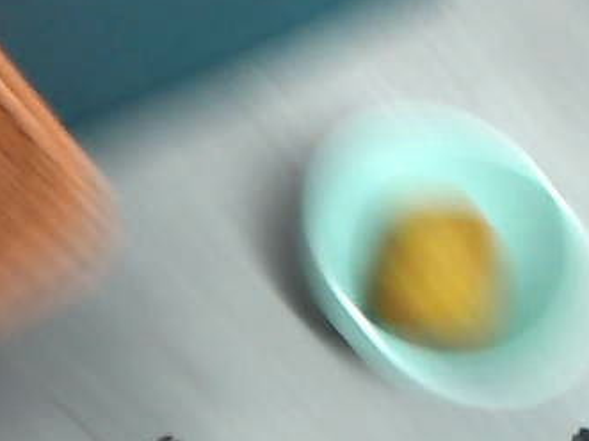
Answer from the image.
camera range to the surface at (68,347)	31.1 cm
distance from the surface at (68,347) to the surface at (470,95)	24.5 cm
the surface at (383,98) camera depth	41.3 cm
